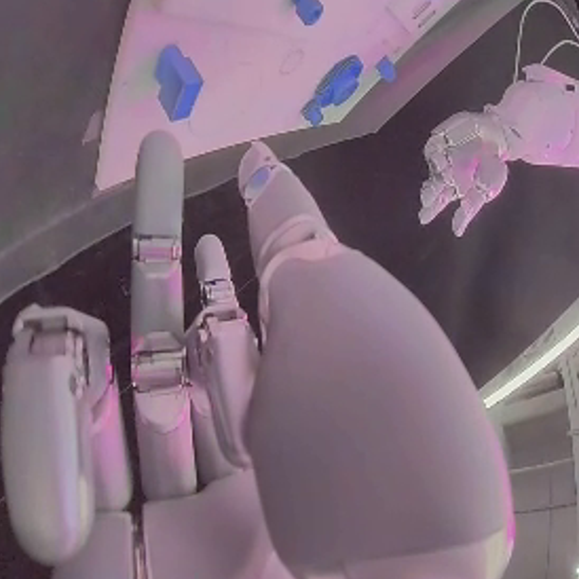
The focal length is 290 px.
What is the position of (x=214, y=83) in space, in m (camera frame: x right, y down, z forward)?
(-0.048, -0.106, 0.163)

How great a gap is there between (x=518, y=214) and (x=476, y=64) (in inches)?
23.50

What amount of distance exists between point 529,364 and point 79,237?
286.3 centimetres

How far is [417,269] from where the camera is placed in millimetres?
1094

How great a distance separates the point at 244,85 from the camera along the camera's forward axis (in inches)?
7.44

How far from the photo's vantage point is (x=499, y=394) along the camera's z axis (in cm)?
200.1

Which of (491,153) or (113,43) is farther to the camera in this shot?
(491,153)

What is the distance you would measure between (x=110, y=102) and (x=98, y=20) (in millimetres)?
41

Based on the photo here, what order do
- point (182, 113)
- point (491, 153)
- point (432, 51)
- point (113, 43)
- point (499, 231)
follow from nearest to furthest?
point (113, 43), point (182, 113), point (491, 153), point (432, 51), point (499, 231)

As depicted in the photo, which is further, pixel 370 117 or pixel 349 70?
pixel 370 117

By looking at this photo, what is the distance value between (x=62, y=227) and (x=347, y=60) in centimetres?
28.5

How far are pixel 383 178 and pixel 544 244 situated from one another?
0.78 meters

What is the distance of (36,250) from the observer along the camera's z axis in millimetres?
155

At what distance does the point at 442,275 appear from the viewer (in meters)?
1.08

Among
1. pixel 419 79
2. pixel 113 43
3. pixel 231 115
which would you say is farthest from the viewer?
pixel 419 79

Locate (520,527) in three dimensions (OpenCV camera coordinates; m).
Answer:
(2.040, 1.666, 1.667)

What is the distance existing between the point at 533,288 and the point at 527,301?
0.06 m

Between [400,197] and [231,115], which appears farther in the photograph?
[400,197]

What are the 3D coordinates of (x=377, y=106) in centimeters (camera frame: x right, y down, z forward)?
(18.3, -30.8, 53.8)

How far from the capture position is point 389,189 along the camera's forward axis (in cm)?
103.2

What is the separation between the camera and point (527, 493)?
1.85 metres

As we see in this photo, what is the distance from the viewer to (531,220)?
937mm

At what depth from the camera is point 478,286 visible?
106.6 cm
